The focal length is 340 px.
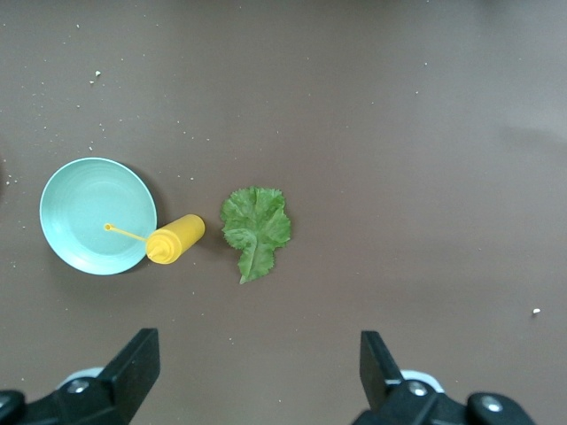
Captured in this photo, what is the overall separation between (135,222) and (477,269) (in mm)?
597

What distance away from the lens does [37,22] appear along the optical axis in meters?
0.550

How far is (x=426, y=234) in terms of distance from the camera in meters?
0.585

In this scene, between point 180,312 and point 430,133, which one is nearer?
point 430,133

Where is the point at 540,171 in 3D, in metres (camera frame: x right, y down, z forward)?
(0.426, -0.071, 0.567)

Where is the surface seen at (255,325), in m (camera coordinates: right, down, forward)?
(-0.054, 0.201, 0.616)

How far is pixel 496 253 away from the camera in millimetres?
588

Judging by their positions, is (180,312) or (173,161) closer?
(173,161)

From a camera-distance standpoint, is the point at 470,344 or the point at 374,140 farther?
the point at 470,344

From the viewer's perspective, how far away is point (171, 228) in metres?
0.481

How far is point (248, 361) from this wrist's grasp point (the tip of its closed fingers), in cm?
51.2

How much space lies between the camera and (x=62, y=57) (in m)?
0.556

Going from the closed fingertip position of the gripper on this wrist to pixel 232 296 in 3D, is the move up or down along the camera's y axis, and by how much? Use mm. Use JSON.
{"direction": "down", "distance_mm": 86}

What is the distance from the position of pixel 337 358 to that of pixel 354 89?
18.46 inches

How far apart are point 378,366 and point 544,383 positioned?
713 millimetres

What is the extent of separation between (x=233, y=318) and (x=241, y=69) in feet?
1.401

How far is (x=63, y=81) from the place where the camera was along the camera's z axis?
1.844 feet

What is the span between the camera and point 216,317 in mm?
616

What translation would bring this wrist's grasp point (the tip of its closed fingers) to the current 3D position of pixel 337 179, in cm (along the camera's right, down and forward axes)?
(9.8, -11.8, 41.2)

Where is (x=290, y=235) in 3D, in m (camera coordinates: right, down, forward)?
(0.008, 0.036, 0.591)

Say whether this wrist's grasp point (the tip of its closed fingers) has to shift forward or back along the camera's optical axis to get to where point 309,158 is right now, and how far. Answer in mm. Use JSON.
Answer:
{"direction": "forward", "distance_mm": 408}

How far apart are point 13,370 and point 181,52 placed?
658 mm

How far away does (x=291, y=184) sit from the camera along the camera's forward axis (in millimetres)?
579

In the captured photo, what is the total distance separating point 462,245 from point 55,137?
71.8cm

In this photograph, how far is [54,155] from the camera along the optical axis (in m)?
0.580
